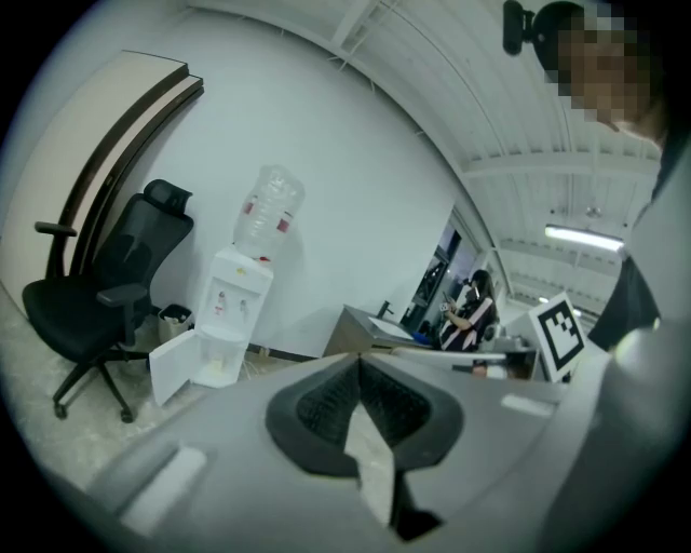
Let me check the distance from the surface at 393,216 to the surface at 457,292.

8.6 feet

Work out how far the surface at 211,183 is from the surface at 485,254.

14.3 feet

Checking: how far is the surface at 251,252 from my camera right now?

2.4 feet

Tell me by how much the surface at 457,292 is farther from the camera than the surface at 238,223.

8.0 feet

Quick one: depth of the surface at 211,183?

2.7 feet

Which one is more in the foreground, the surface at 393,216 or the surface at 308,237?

the surface at 308,237

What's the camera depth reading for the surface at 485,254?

9.5 feet

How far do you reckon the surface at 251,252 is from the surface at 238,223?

0.6 feet

